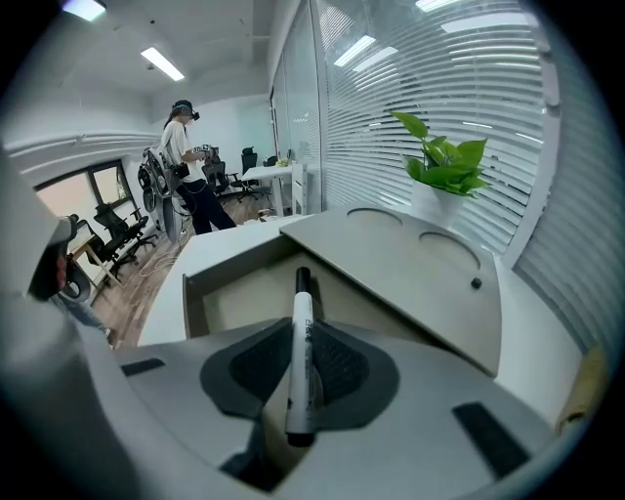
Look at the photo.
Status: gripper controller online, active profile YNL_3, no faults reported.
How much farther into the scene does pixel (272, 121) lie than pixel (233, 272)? about 274cm
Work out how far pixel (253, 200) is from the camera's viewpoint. about 316cm
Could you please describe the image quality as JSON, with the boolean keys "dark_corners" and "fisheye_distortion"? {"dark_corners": true, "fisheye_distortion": true}
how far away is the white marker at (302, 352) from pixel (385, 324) about 8cm
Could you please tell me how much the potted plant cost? I'm afraid the photo can't show what the plant cost.
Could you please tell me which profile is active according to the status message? The active profile is YNL_3.
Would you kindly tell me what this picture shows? A wide-angle view from a gripper shows a marker held over an open grey box on a white table, with a potted plant, window blinds and a person wearing a headset in an office behind.
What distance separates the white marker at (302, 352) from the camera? about 10cm
